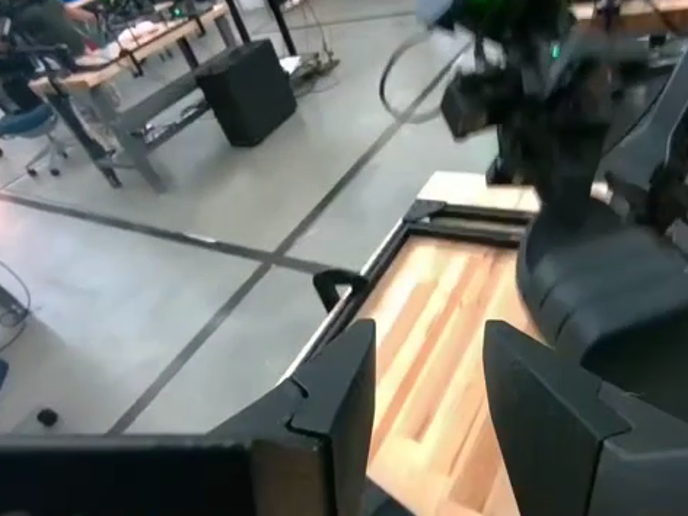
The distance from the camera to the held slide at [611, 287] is 0.9 feet.
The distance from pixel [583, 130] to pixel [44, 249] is 12.4 feet.
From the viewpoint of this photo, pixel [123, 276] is 9.3 feet away.
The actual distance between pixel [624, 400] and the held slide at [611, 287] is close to 0.8 feet.
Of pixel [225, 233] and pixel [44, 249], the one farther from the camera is pixel [44, 249].
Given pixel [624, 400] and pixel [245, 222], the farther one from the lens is pixel [245, 222].
